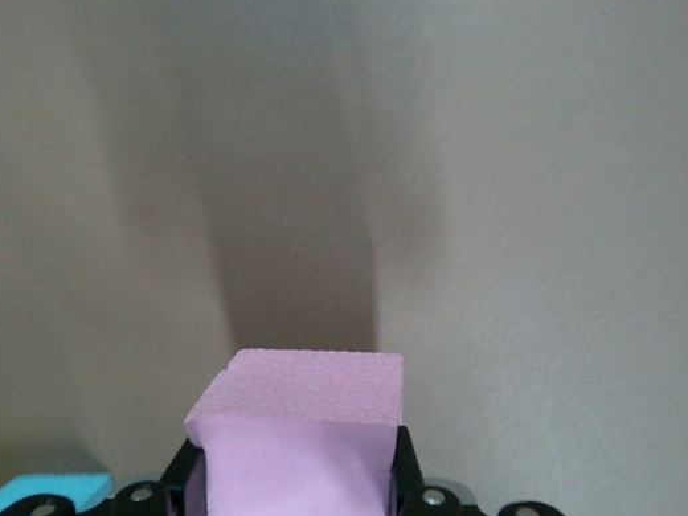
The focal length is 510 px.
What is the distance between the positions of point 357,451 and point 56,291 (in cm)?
19.6

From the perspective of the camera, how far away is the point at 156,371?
0.25 metres

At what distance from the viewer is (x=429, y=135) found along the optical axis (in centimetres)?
21.8

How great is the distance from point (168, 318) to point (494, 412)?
160mm

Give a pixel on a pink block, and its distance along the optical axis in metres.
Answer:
[298,461], 0.130 metres

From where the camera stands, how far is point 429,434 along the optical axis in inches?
9.39

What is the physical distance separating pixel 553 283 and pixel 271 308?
0.412 feet

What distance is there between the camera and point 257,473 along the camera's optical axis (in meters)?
0.13

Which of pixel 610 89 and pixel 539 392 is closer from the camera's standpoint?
pixel 610 89

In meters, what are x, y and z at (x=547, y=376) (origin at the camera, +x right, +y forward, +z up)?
(0.090, 0.227, -0.053)

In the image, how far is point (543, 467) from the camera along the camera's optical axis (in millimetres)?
234

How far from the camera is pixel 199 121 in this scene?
230 millimetres

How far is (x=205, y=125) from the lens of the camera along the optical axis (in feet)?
0.76

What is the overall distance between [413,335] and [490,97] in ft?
0.35

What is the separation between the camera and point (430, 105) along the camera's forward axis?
0.711 ft

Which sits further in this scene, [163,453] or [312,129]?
[163,453]

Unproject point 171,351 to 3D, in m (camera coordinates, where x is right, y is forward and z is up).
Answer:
(-0.085, 0.249, -0.046)
